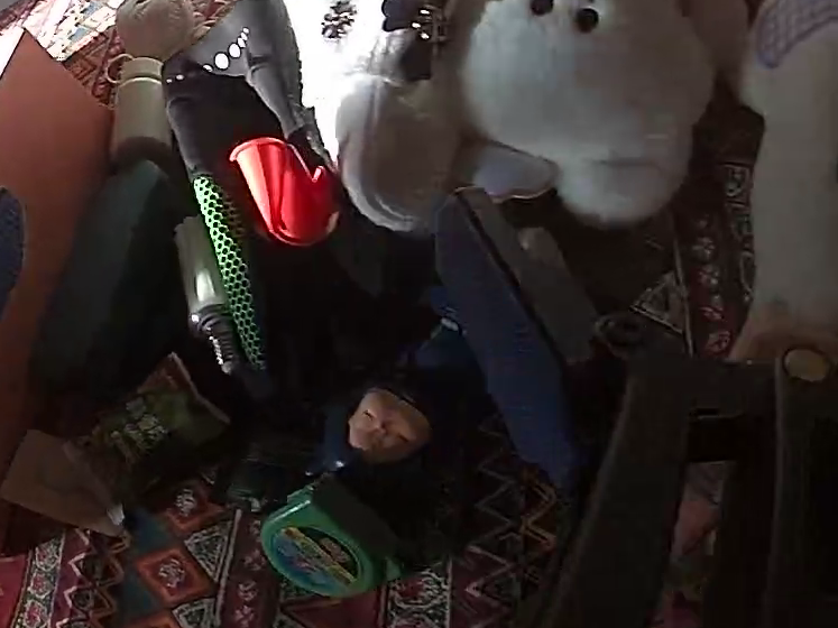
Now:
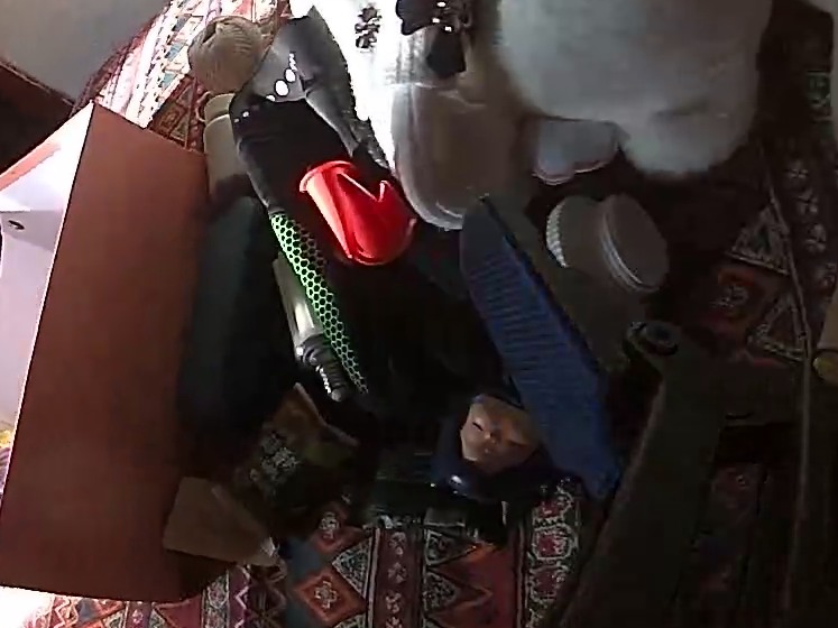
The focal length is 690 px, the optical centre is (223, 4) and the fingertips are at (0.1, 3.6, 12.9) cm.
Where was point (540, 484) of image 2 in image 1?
[420, 489]
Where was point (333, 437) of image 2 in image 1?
[206, 412]
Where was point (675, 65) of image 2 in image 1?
[623, 122]
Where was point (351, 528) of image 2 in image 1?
[211, 508]
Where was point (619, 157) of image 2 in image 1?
[552, 193]
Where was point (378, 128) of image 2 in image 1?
[322, 117]
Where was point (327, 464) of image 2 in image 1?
[193, 439]
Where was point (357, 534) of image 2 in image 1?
[216, 515]
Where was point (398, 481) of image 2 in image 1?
[271, 465]
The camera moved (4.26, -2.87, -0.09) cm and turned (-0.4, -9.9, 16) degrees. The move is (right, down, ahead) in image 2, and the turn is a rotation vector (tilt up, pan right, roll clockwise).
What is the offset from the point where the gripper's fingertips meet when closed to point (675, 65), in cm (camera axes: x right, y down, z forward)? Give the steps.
Same point in image 1: (623, 122)
Lens distortion: large, but it mostly cancels out here
Without the rotation = (623, 122) rotated by (0.4, 9.9, -16) degrees = (820, -16)
Parallax in x = 820 - 675 = 145 px
Pixels from centre = 820 - 223 = 597 px
Depth = (focal length · move right - pixels from centre · move ahead) / parallax = (690 · 4.26 - 597 · (-0.09)) / 145 = (2939.4 - (-53.73)) / 145 = 2993.13 / 145 = 20.6 cm
Right of the camera ≈ 16.0 cm
Down from the camera ≈ 2.2 cm
Offset = (right, down, depth) - fingertips = (16.0, 2.2, 20.6) - (0.1, 3.6, 12.9) = (15.9, -1.4, 7.7) cm
Between the fingers? no
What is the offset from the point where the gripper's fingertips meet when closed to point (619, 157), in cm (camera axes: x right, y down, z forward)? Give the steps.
Same point in image 1: (552, 193)
Lens distortion: too large to triangulate
Depth by eye ≈ 25.0 cm
Right of the camera ≈ 16.6 cm
Down from the camera ≈ 6.4 cm
Offset = (right, down, depth) - fingertips = (16.6, 6.4, 25.0) - (0.1, 3.6, 12.9) = (16.5, 2.8, 12.1) cm
Between the fingers? no
